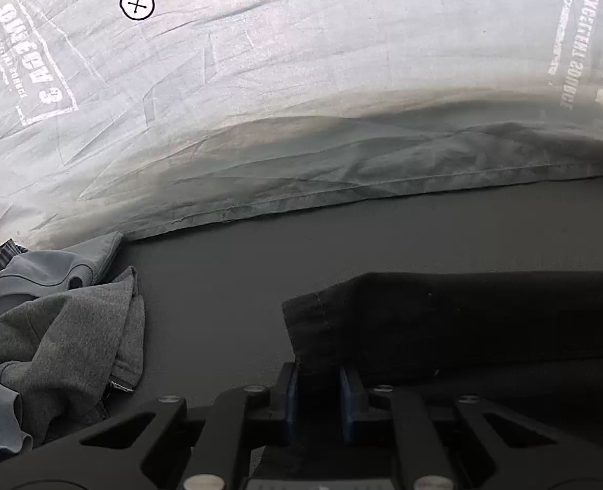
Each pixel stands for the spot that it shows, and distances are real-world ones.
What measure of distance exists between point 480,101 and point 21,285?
36.5cm

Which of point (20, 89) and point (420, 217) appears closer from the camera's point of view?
point (420, 217)

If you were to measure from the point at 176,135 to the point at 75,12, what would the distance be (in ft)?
0.466

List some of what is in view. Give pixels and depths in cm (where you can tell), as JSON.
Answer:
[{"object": "white printed sheet", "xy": [293, 83], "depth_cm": 25.7}, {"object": "grey table", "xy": [241, 298], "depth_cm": 24.3}, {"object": "black trousers", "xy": [501, 323]}]

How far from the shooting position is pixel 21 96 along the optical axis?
0.939ft

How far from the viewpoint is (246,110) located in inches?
11.11

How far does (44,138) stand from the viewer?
12.83 inches

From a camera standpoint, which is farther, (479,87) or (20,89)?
(20,89)

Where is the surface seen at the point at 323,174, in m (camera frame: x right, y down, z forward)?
(0.016, -0.051, 0.282)

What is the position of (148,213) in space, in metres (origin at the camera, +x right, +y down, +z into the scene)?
(-0.150, -0.033, 0.365)

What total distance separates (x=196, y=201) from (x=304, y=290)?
0.529 feet

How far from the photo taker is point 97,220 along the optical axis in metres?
0.395

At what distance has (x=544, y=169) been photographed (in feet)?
0.693

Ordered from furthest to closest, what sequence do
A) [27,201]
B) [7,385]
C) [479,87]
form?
1. [27,201]
2. [479,87]
3. [7,385]

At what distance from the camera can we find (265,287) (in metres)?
0.241

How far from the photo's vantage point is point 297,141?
0.948ft

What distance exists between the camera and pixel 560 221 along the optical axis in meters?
0.185

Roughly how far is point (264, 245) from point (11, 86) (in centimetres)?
29.7
